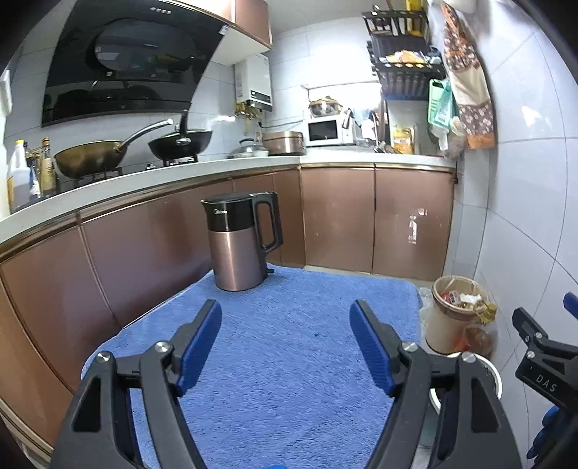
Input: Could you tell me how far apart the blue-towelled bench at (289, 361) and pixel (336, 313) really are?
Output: 6.1 in
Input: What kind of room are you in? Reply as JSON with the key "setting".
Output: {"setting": "kitchen"}
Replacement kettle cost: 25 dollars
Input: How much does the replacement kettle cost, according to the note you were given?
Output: 25 dollars
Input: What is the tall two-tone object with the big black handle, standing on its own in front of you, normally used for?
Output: Boiling water
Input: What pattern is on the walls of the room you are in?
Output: Large tiles with grout lines
